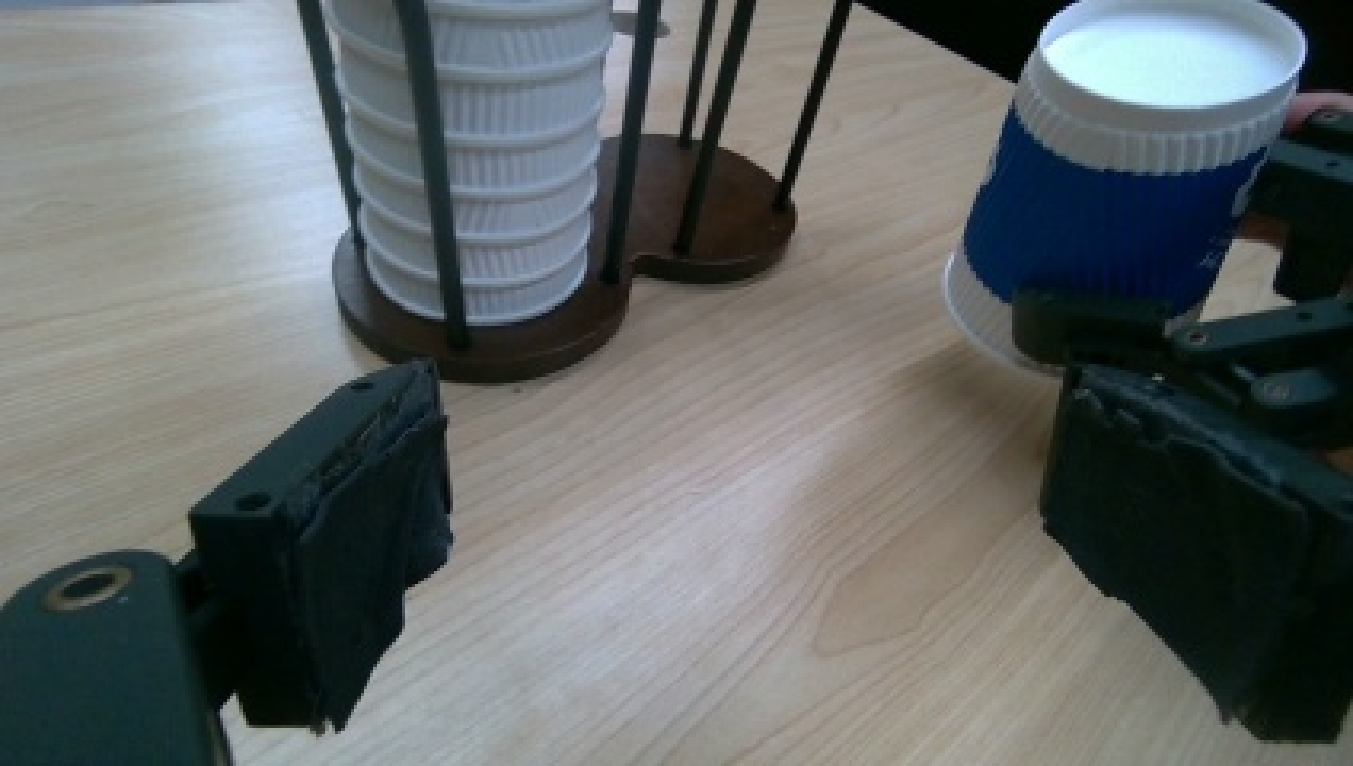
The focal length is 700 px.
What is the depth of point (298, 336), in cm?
23.2
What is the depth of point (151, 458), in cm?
19.1
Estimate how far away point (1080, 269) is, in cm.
19.3
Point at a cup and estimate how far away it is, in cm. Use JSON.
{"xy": [1121, 177], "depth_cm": 17.4}
